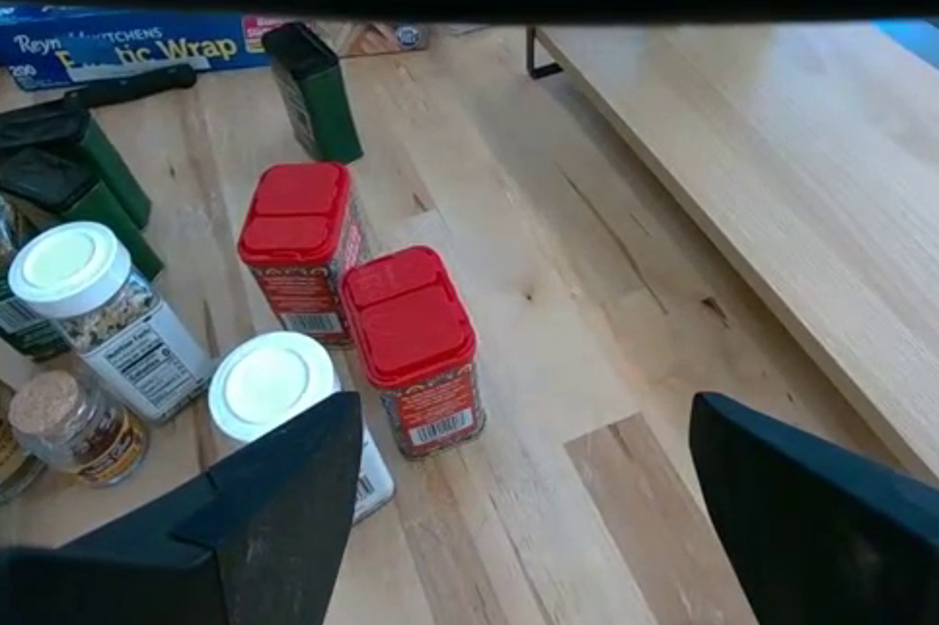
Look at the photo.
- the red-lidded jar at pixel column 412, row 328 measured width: 0.046 m
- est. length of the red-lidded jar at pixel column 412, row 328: 0.096 m
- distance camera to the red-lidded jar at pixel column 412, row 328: 0.261 m
